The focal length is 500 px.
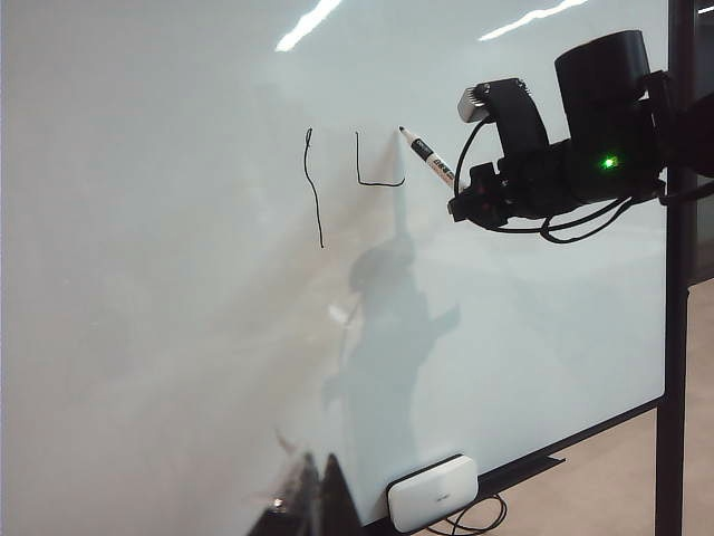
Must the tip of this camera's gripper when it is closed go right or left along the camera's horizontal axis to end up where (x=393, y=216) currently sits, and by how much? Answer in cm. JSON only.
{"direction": "right", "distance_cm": 4.1}

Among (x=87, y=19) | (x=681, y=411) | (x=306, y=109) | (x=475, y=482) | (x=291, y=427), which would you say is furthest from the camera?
(x=681, y=411)

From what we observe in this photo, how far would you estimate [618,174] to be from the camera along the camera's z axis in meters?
0.37

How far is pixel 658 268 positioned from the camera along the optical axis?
0.83 metres

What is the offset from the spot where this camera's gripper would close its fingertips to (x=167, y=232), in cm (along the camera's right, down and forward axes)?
(-18.3, -7.3, 39.6)

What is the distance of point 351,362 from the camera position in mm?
600

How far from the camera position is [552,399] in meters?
0.76

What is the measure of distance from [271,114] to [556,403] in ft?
1.90

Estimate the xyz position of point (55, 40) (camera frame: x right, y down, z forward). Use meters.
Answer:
(-0.262, -0.192, 0.426)

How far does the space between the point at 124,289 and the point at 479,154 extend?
1.424 ft

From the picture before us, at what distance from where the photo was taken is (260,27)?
50.0cm

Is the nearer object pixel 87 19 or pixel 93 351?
pixel 87 19

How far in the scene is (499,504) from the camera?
5.362 feet

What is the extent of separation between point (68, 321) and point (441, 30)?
19.61 inches

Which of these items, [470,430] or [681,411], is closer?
[470,430]

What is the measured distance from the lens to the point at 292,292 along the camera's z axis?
55.5cm

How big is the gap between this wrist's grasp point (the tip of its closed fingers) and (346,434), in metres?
0.54

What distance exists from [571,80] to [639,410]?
26.81 inches

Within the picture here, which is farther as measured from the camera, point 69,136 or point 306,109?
point 306,109

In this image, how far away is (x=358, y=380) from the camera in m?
0.61

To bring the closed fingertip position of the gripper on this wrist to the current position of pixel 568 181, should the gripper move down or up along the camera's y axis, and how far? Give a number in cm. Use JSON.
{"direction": "up", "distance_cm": 10.8}

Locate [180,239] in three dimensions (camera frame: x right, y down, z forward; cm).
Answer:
(-18.2, -2.9, 49.6)

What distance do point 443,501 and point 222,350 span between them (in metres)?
0.35

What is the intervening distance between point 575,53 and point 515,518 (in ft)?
5.05

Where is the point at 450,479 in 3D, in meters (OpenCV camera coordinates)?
(0.108, 0.272, 0.659)

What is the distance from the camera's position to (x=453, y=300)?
653 mm

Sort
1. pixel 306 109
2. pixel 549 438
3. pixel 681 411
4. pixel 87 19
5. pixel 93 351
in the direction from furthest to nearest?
pixel 681 411
pixel 549 438
pixel 306 109
pixel 93 351
pixel 87 19
